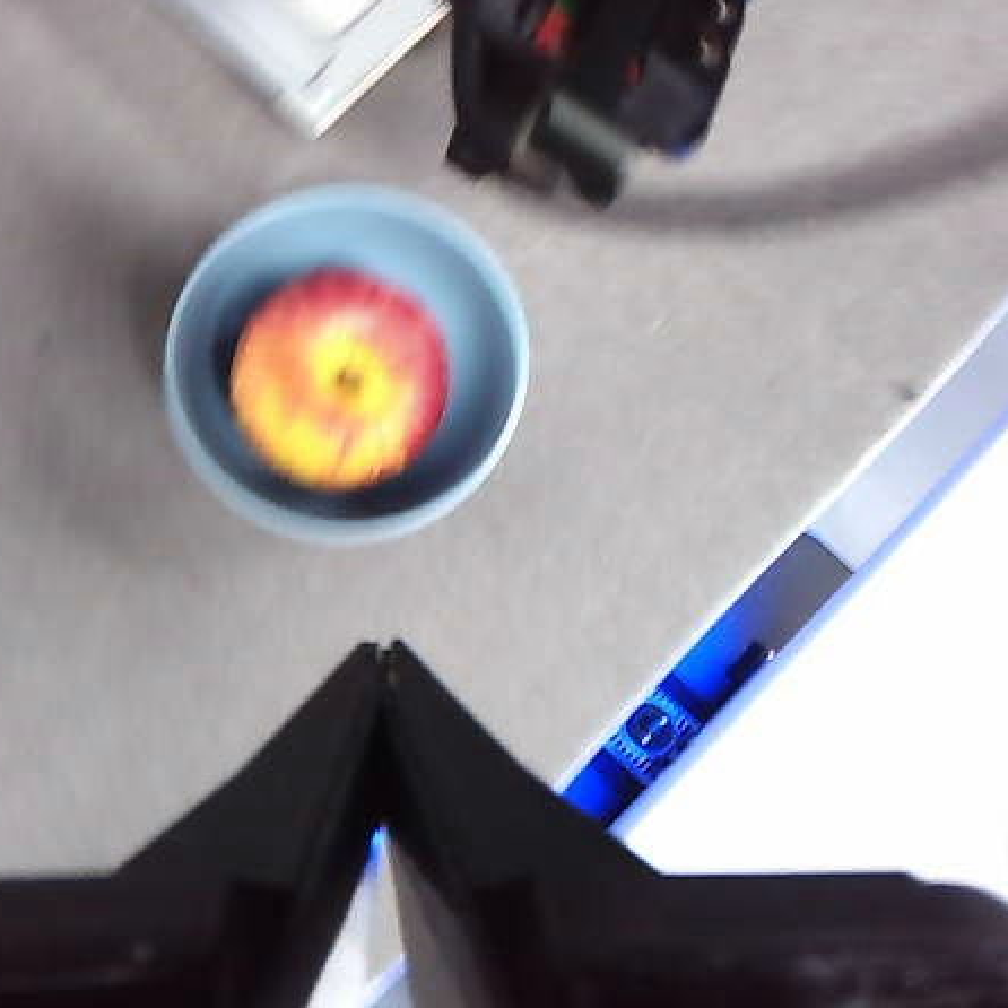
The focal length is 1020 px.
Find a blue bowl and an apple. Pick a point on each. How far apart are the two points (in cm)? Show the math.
Blue bowl: pixel (376, 229), depth ≈ 36.3 cm
Apple: pixel (342, 362), depth ≈ 33.4 cm
Gap across the image ≈ 5.1 cm
Depth gap = 36.3 − 33.4 = 2.9 cm
Straight-line distance = √(gap across the image² + depth gap²) = √(5.1² + 2.9²) = 5.9 cm
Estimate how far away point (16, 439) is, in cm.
39.4
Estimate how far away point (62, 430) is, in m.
0.40
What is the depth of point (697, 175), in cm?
41.1
